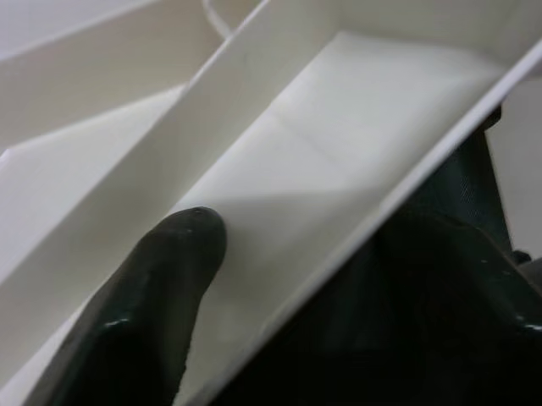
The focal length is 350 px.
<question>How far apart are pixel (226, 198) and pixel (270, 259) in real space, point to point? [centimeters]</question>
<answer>2.4</answer>
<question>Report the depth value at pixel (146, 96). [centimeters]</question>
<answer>13.6</answer>
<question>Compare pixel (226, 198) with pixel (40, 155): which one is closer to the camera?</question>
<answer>pixel (226, 198)</answer>
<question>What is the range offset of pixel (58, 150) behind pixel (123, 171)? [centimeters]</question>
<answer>4.6</answer>
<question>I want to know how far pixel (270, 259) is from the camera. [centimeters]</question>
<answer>9.5</answer>
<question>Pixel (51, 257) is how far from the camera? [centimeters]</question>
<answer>9.6</answer>
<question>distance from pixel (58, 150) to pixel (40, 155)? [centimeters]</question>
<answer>1.0</answer>
